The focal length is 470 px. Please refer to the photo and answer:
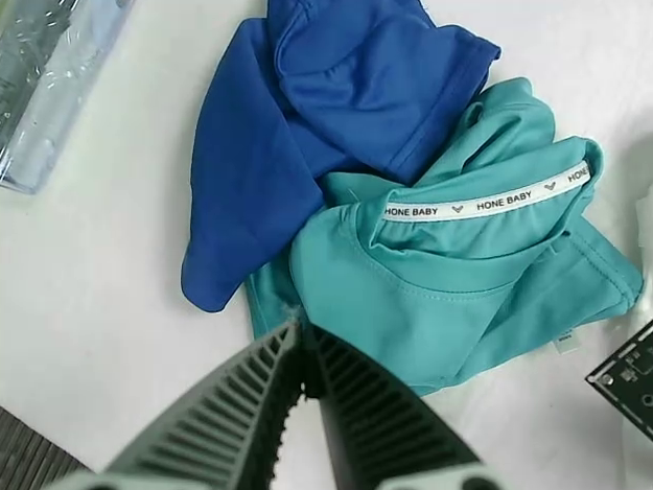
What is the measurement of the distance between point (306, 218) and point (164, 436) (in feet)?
0.634

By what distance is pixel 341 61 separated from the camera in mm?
288

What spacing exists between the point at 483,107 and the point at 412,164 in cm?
4.9

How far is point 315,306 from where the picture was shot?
0.274 metres

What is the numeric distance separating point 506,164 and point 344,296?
112mm

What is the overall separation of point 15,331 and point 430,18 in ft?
1.246

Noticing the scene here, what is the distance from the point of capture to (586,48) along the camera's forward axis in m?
0.293

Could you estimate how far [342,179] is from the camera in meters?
0.281

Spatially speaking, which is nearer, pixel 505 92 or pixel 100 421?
pixel 505 92

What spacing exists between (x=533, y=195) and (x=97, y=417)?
324 mm

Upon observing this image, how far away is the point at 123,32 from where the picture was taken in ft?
1.212

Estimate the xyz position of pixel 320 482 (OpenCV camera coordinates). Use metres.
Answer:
(-0.004, 0.151, 0.302)

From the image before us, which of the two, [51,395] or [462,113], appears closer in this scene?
[462,113]

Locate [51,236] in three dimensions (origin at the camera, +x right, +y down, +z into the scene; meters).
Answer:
(-0.210, -0.006, 0.365)

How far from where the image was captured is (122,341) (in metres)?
0.343

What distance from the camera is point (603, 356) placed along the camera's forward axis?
274mm

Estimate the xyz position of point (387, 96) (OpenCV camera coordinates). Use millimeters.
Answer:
(36, -89, 283)

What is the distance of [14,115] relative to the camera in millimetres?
329

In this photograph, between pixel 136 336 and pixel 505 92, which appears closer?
pixel 505 92

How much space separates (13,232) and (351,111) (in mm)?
285

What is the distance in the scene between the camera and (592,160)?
0.858 ft
